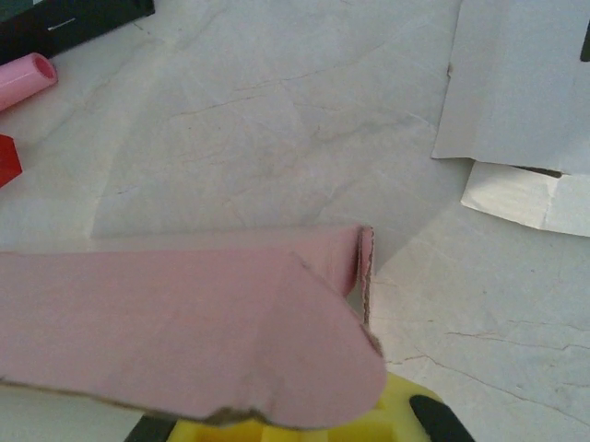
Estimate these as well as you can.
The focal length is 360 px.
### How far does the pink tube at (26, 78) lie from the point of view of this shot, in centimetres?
Somewhere near 25.2 cm.

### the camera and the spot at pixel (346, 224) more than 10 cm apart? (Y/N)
Y

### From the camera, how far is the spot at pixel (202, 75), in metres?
About 0.230 m from the camera.

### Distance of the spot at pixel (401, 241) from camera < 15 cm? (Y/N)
N

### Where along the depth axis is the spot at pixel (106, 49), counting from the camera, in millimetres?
Its depth is about 256 mm.

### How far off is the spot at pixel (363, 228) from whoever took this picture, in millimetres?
Looks like 191 mm.

